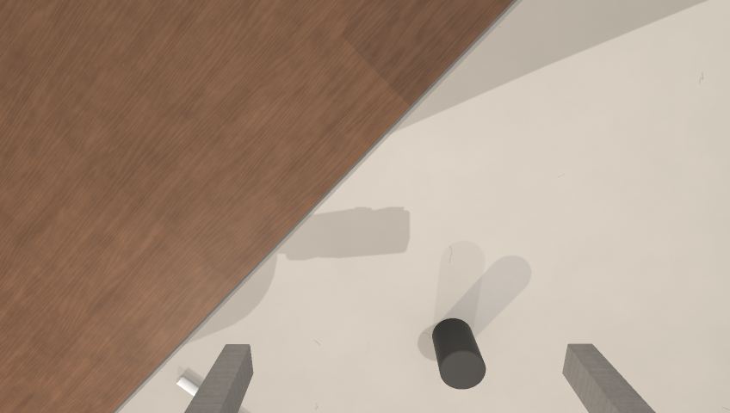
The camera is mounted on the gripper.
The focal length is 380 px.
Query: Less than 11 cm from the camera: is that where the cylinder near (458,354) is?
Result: no
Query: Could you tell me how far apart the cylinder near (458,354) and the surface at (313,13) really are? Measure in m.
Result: A string stretched from the cylinder near (458,354) to the surface at (313,13) would measure 0.835 m.
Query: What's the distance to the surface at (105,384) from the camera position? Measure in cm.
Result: The surface at (105,384) sits 114.3 cm from the camera.
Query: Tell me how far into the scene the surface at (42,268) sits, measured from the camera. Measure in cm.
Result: The surface at (42,268) appears at a camera distance of 105.0 cm.
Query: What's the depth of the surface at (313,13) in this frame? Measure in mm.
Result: The range from the camera to the surface at (313,13) is 854 mm.
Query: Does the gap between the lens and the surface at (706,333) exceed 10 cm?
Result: yes
